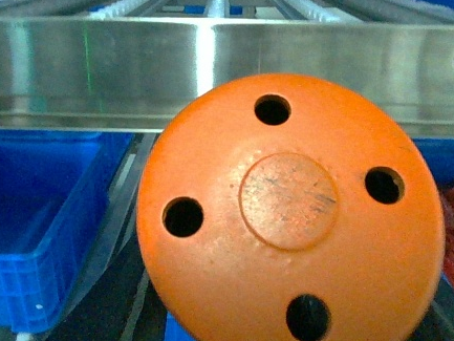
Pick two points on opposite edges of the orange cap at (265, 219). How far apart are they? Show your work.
Real size ≈ 4.7 cm
Edges: (137, 219), (441, 219)
Size in the image = 441 − 137 = 304 px
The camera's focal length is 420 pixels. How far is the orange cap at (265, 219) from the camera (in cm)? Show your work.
Distance = focal length × real size / size in the image = 420 × 4.7 / 304 = 6.5 cm
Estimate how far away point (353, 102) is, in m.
0.070
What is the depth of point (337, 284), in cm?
6.2
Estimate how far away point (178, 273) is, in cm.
6.5
